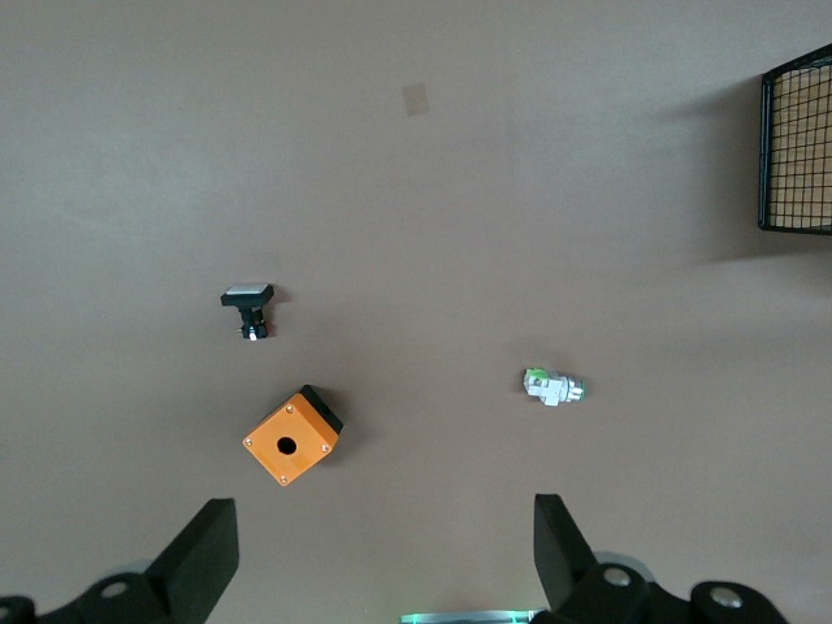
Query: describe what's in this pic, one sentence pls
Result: A black two-fingered gripper over a plain grey surface holding a few small parts, including an orange box with a round hole, a black T-shaped part and a white and green part, with a black wire mesh basket at the right edge.
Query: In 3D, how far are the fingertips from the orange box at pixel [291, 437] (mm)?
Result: Around 412 mm.
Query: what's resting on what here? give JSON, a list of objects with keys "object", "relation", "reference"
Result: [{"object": "orange box", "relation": "on", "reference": "grey surface"}, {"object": "black T-shaped part", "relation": "on", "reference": "grey surface"}, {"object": "white and green part", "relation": "on", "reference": "grey surface"}, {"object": "black wire mesh basket", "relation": "on", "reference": "grey surface"}]
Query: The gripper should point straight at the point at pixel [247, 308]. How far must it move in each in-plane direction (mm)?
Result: 183 mm left, 37 mm up.
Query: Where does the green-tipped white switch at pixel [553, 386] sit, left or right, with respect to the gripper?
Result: Right.
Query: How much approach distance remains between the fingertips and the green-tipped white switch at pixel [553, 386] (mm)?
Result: Around 384 mm.
